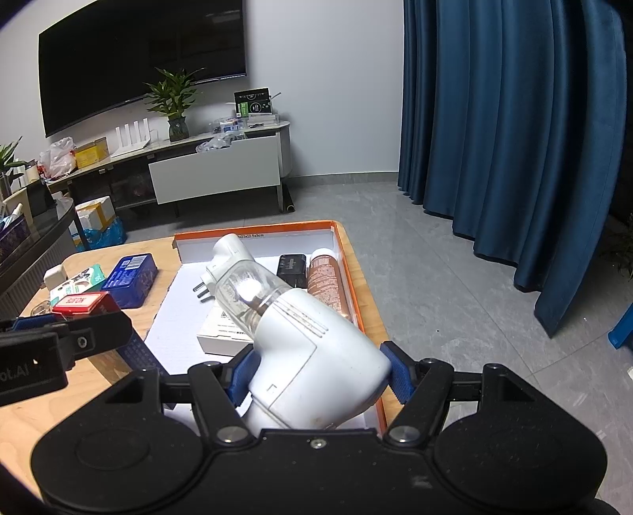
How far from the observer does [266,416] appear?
0.336ft

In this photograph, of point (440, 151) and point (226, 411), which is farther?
point (440, 151)

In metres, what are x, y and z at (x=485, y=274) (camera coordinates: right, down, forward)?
(0.660, -0.017, 1.037)

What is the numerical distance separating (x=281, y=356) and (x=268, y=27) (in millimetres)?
1828

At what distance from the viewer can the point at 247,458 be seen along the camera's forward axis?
50 millimetres

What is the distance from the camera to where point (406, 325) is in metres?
0.84

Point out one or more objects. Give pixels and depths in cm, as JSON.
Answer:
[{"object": "flat white box", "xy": [224, 333], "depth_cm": 25.8}, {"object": "white plug-in vaporizer", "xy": [317, 365], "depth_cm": 10.2}]

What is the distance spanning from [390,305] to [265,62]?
58.12 inches

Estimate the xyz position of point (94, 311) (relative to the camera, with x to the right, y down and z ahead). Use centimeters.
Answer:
(-11.4, 1.6, 11.8)

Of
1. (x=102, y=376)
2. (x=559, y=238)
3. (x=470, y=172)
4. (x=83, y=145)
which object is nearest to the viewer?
(x=102, y=376)

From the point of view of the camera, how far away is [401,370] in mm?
103

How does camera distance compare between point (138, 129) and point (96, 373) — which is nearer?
point (96, 373)

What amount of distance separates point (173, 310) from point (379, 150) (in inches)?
69.63

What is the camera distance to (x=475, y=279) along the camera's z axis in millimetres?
1016

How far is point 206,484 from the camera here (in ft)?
0.14

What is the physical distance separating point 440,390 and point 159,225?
5.687 feet

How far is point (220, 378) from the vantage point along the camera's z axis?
0.321ft

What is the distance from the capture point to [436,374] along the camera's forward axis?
0.278 ft
